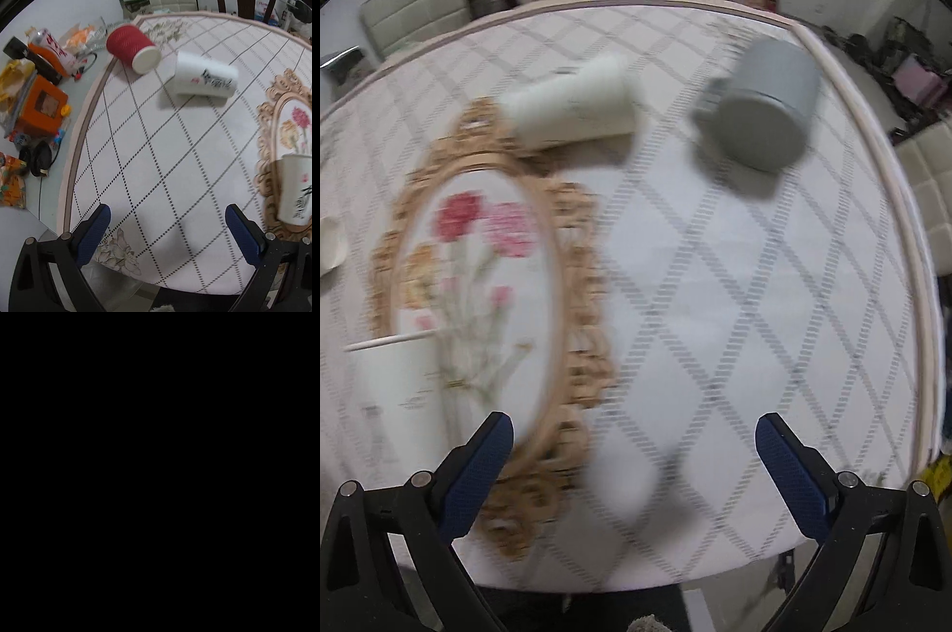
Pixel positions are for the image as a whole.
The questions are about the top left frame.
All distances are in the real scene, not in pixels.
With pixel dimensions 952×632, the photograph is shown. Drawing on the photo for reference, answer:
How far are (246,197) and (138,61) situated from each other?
28.1 cm

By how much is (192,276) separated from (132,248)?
105mm

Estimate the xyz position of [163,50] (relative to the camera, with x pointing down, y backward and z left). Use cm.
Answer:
(-23.6, -26.9, -1.2)

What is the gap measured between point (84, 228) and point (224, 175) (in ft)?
0.590

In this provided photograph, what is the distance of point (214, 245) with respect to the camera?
0.552 feet

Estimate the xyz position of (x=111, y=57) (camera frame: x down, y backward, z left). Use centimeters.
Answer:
(-25.4, -30.8, 12.0)

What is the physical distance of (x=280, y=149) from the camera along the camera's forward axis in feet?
0.553

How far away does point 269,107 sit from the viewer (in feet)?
0.611

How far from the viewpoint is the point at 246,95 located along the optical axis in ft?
0.661

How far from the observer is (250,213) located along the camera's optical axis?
16.5 cm

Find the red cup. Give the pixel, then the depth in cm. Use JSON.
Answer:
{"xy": [133, 49], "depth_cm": 20.9}

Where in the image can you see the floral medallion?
(297, 134)

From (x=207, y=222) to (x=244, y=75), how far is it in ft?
0.865

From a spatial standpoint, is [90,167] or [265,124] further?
[90,167]

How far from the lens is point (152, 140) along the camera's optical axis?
0.226m

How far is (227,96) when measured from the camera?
19.1 cm

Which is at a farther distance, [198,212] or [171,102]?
[171,102]

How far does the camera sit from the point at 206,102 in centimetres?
21.7

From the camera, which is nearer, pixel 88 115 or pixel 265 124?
pixel 265 124
